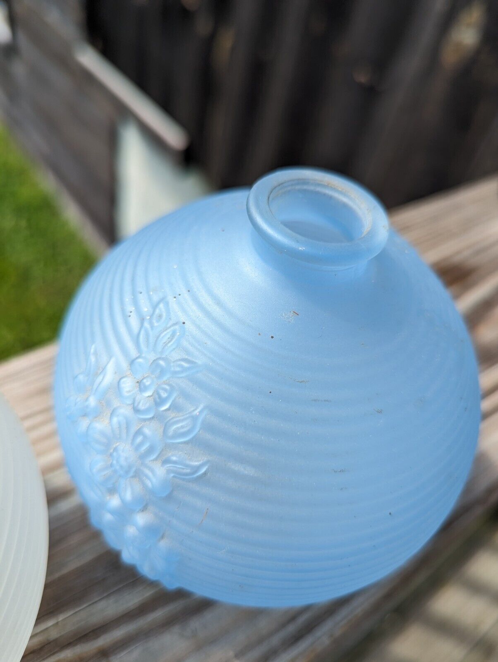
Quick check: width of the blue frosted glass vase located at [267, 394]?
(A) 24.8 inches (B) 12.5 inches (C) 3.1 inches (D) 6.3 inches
(D)
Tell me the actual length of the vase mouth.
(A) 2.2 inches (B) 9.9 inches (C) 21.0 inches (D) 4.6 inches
(A)
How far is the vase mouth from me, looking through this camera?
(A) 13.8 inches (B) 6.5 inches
(A)
